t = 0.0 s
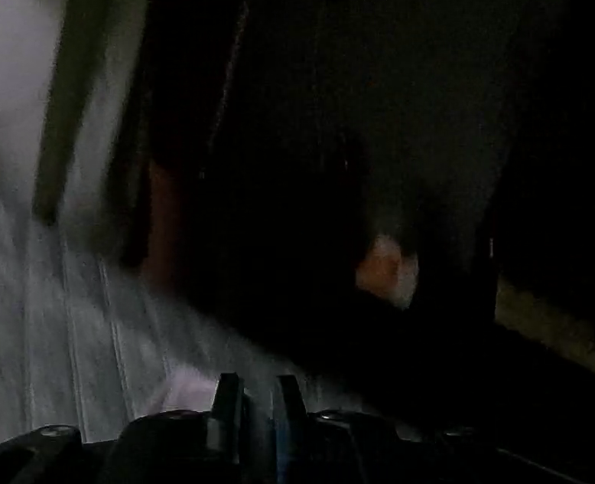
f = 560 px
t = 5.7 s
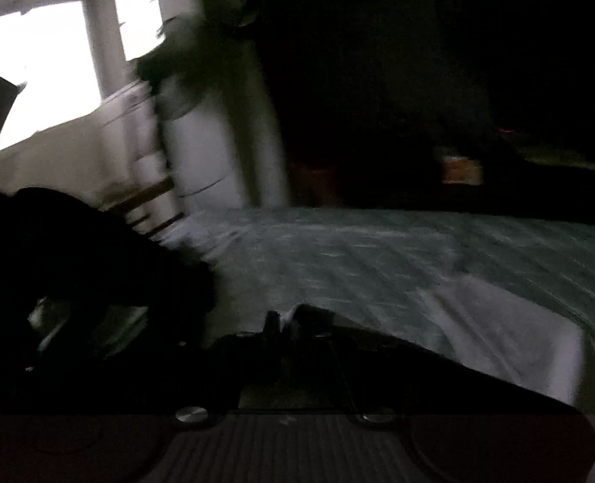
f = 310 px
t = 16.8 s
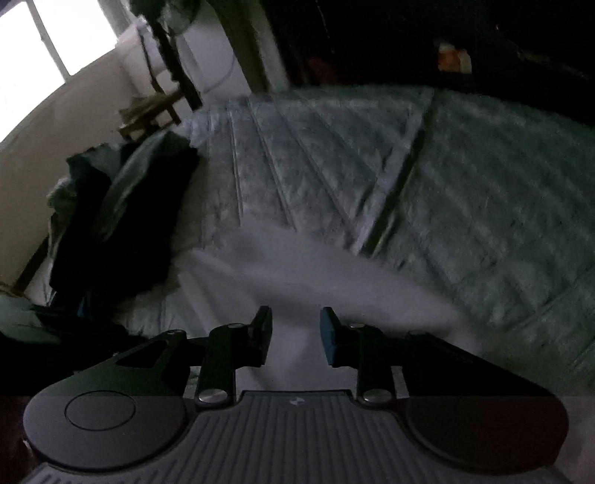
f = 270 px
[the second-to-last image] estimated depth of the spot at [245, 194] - 4 feet.
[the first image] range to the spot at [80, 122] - 4 feet.
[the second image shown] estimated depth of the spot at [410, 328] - 1 foot.
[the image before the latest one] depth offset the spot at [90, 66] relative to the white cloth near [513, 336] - 5 feet.
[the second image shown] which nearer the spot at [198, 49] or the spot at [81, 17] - The spot at [198, 49].
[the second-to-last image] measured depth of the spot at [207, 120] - 4 feet.
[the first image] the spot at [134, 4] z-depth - 4 feet.
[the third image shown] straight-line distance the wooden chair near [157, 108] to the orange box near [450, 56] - 4 feet.
